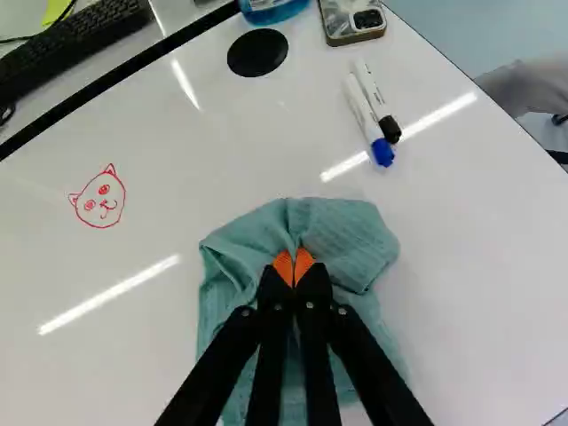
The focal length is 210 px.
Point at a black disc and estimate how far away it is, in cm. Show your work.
Position in the image: (259, 51)
Edge pixels: (229, 67), (284, 39)
Span in pixels = √((284 - 229)² + (67 - 39)²) = 62 px
Actual span ≈ 8.9 cm
Distance from the camera = focal length · actual span / span in pixels = 210 · 8.9 / 62 = 30.1 cm
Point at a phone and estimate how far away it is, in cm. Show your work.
Position in the image: (351, 21)
Edge pixels: (323, 24), (383, 12)
Span in pixels = √((383 - 323)² + (24 - 12)²) = 61 px
Actual span ≈ 8.0 cm
Distance from the camera = focal length · actual span / span in pixels = 210 · 8.0 / 61 = 27.5 cm
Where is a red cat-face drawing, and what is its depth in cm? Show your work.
Position in the image: (99, 204)
Edge pixels: (79, 219), (122, 186)
Span in pixels = √((122 - 79)² + (219 - 186)²) = 54 px
Actual span ≈ 7.1 cm
Distance from the camera = focal length · actual span / span in pixels = 210 · 7.1 / 54 = 27.6 cm
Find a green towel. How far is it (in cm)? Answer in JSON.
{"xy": [346, 234], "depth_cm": 18.4}
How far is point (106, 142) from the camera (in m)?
0.299
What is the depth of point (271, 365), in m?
0.095
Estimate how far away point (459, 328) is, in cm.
18.6
